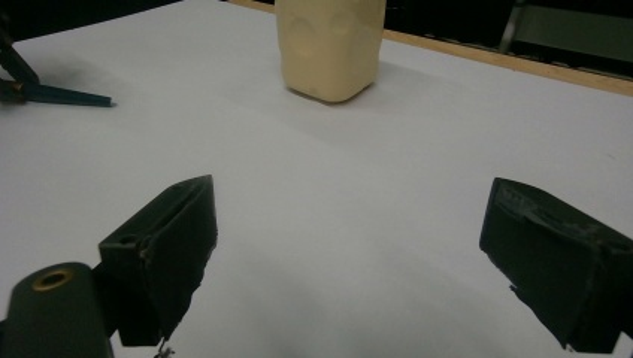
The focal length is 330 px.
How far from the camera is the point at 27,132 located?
0.978ft

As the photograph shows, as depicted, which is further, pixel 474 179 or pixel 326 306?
pixel 474 179

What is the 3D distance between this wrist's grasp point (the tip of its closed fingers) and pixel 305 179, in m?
0.13

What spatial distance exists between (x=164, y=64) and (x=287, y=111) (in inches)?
7.88

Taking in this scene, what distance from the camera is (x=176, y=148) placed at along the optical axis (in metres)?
0.28

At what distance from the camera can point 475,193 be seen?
0.753 feet

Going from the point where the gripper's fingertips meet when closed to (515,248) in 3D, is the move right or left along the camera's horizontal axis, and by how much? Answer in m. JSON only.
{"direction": "right", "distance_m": 0.040}

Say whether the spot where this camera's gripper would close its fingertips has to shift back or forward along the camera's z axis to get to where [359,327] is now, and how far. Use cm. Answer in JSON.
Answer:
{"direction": "forward", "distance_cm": 4.9}

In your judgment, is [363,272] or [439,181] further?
[439,181]

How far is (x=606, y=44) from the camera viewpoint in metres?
1.29

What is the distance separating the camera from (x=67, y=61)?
0.42 m

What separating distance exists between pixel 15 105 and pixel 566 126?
54.1 centimetres

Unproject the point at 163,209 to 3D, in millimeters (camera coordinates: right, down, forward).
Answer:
(-34, 7, 73)

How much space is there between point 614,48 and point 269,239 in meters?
1.71

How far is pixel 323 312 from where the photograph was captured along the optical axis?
16.8cm

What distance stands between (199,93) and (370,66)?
0.601 feet

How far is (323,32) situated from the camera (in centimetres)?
27.1

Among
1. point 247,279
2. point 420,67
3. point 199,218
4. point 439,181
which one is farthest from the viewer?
point 420,67

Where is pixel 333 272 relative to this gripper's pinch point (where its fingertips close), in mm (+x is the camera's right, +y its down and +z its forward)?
(1, 47, 73)

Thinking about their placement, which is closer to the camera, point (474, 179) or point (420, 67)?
point (474, 179)

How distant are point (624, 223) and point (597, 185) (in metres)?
0.04

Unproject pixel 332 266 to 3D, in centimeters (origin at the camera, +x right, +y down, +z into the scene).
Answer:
(0.9, 5.1, 18.8)

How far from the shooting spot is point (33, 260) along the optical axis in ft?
0.64

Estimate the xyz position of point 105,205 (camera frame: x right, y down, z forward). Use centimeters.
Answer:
(-14.9, 1.9, 22.8)

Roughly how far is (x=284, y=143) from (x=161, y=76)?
8.18 inches

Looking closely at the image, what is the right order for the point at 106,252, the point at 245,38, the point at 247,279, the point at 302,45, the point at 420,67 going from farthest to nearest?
1. the point at 245,38
2. the point at 420,67
3. the point at 302,45
4. the point at 247,279
5. the point at 106,252

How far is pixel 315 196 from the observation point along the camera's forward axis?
23.0 centimetres
